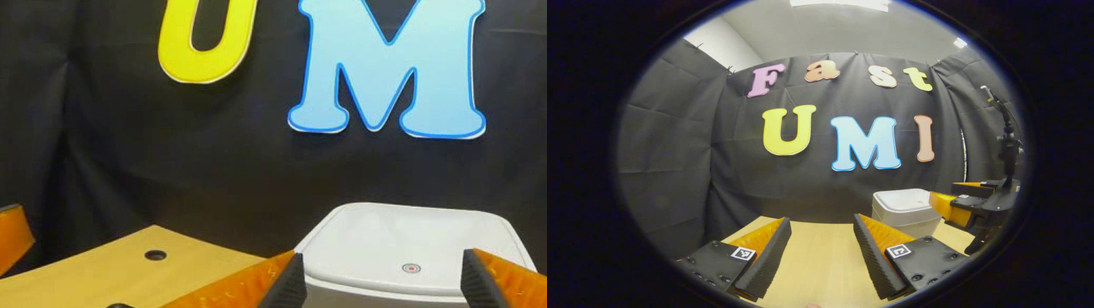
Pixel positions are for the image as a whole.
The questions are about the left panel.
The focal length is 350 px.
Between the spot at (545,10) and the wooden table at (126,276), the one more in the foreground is the spot at (545,10).
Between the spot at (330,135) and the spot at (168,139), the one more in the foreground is the spot at (330,135).
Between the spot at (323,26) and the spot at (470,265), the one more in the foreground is the spot at (470,265).
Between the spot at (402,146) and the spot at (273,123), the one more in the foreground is the spot at (402,146).
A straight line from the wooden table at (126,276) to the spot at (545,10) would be 1015 millimetres long.
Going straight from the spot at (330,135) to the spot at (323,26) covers 230 millimetres.
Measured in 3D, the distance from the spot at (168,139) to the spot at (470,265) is 748 millimetres.
